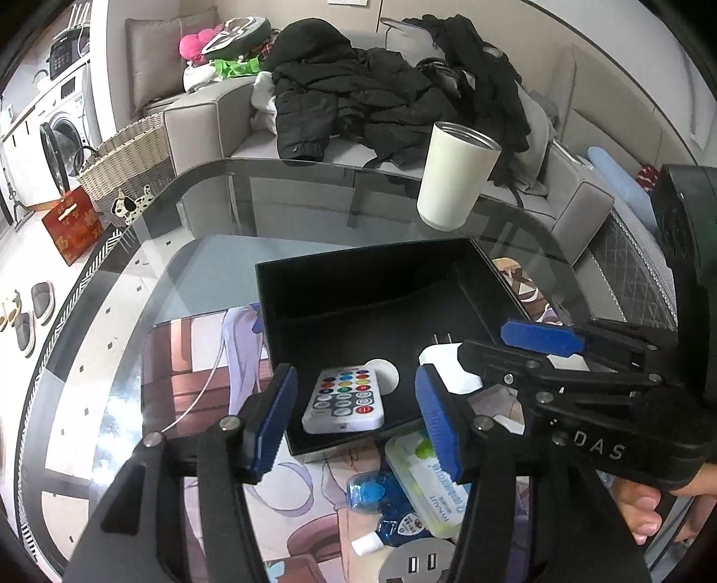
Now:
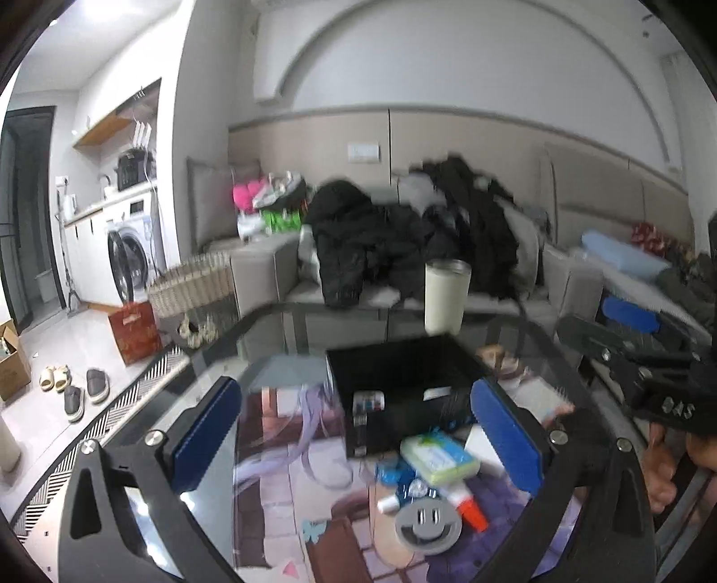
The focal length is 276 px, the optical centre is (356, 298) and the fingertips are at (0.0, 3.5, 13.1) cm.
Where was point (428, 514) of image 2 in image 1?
[422, 560]
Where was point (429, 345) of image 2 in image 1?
[432, 251]
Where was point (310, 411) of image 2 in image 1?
[240, 362]
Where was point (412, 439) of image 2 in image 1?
[405, 440]
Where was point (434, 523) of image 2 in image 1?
[429, 569]
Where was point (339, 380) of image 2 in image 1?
[277, 313]
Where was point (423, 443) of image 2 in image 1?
[423, 451]
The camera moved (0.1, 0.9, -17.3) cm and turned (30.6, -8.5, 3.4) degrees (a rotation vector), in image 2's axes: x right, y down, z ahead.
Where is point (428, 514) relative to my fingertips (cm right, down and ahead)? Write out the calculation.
Same point in image 1: (422, 560)
Lens distortion: too large to triangulate
Estimated depth ~ 17.6 cm
Right of the camera ~ 6.1 cm
Down from the camera ~ 18.4 cm
From the fingertips = (right, down, depth) - fingertips = (6.1, 18.4, 17.6) - (0.0, 3.5, 13.1) = (6.1, 14.9, 4.5) cm
Between the fingers? no
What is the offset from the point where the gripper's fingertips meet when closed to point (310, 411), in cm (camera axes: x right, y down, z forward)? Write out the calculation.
Same point in image 1: (240, 362)
Lens distortion: small
Without the rotation = (240, 362) rotated by (-30.6, 8.5, -3.4) degrees = (266, 559)
Disparity in y = 559 - 411 = 148 px
Pixels from centre = 559 - 298 = 261 px
Depth = (focal length * move down - pixels from centre * move ahead) / disparity = (276 * 0.9 - 261 * (-17.3)) / 148 = (248.4 - (-4515.3)) / 148 = 4763.7 / 148 = 32.2 cm
Right of the camera ~ -5.8 cm
Down from the camera ~ 14.1 cm
From the fingertips = (right, down, depth) - fingertips = (-5.8, 14.1, 32.2) - (0.0, 3.5, 13.1) = (-5.8, 10.6, 19.1) cm
Between the fingers? no
